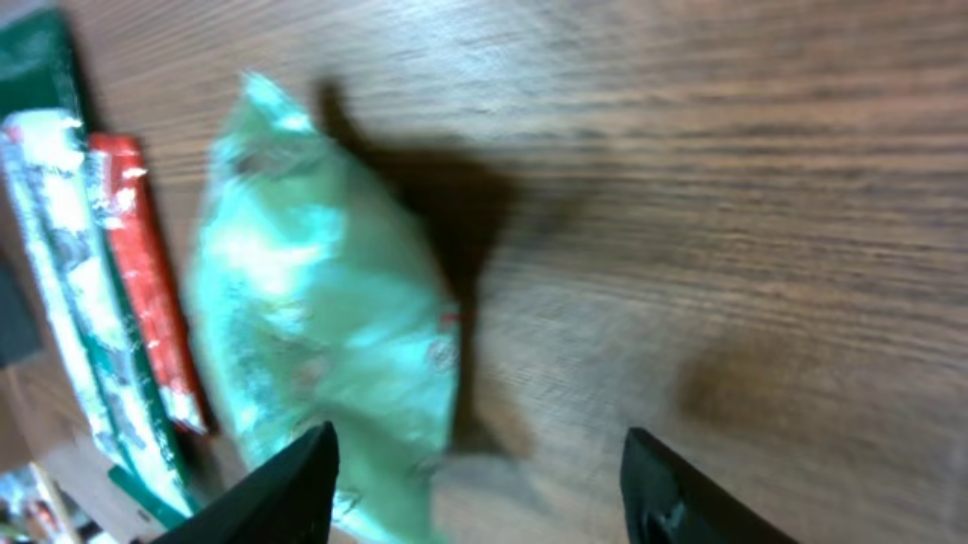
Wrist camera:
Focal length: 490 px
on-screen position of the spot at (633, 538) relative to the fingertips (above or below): below
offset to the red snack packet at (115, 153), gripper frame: left 15.1 cm; up 3.2 cm; forward 13.0 cm
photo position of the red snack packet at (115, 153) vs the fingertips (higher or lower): higher
